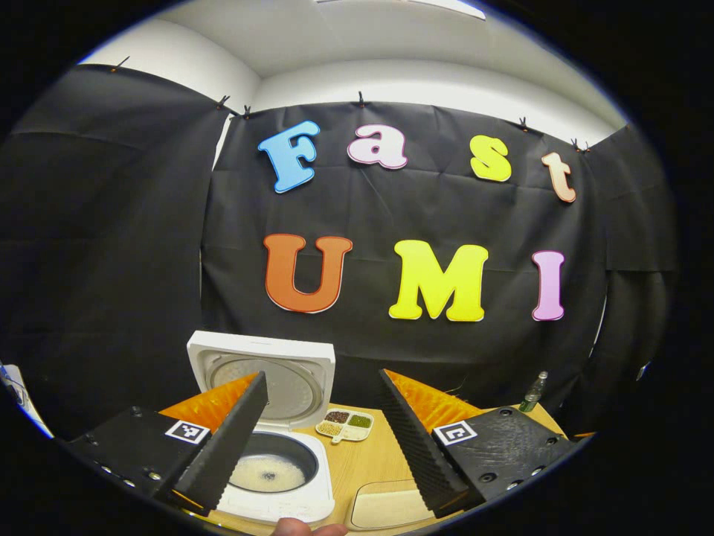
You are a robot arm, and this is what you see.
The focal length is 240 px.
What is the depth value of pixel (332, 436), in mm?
466mm.
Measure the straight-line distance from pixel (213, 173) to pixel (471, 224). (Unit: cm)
102.3cm.
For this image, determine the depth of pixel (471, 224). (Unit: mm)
750mm.
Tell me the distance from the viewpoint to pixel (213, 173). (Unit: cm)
78.1cm.
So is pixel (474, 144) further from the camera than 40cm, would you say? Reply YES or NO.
YES.
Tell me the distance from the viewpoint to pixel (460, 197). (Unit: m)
0.753m.
